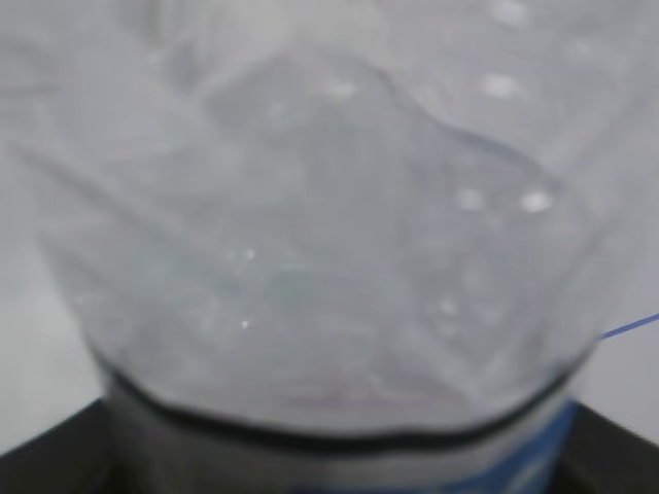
How much further from the camera does point x=643, y=279 appear to be than point x=32, y=424? (Unit: cm)
Answer: 5.7
Estimate depth: point x=630, y=420. (Unit: cm)
Answer: 38.3
Give me the range from the camera to point x=619, y=314. (Unit: cm)
Answer: 39.6
In this picture, how far from the camera is point x=611, y=331? (Unit: cm)
Answer: 39.5
So which is further, point x=638, y=379 or point x=12, y=399?
Answer: point x=638, y=379
How far does point x=32, y=424 sit from point x=619, y=314? (Unit: cm)
Answer: 43.0
So how far is point x=611, y=331 from point x=643, y=279? (Unit: cm)
Answer: 4.8
